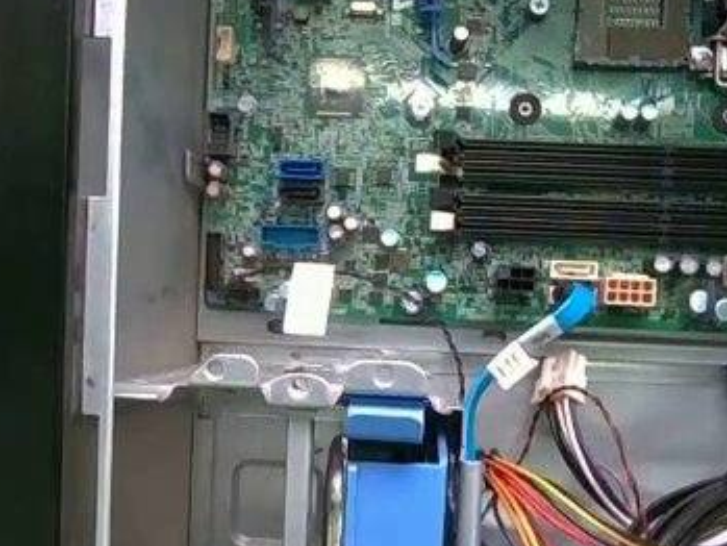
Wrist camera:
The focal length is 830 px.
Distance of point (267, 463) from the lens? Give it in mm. I'd estimate 326 mm.
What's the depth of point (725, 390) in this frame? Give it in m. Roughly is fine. Around 0.31 m.
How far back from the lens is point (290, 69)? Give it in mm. That's 321 mm.
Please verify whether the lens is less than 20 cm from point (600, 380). Nope
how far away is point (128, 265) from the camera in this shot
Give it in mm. I'd say 245 mm.
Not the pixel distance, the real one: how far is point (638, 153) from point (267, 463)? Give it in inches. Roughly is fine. They're about 7 in apart.
